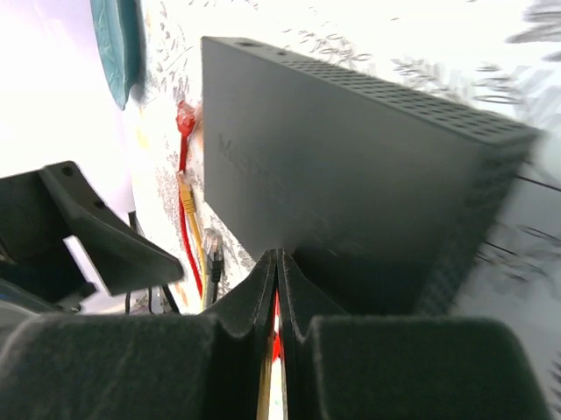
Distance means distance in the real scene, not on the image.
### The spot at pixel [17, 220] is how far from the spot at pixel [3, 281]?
They're about 6.3 centimeters apart.

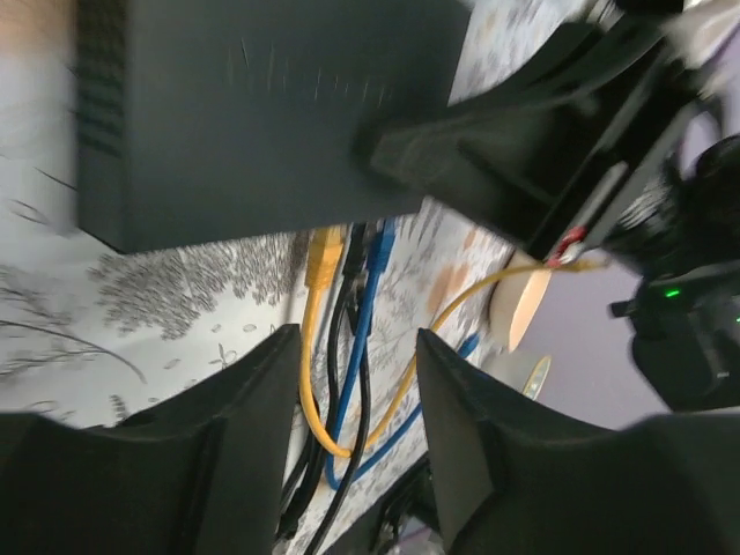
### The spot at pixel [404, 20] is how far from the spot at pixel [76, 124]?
They're about 11.6 centimeters apart.

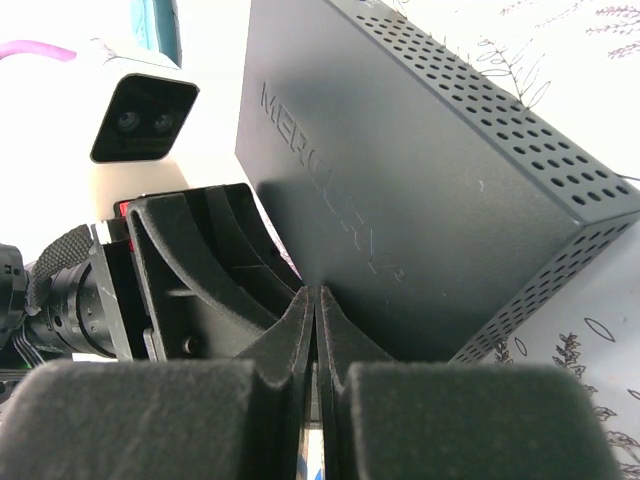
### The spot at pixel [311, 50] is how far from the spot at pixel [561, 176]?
They're about 8.8 centimeters apart.

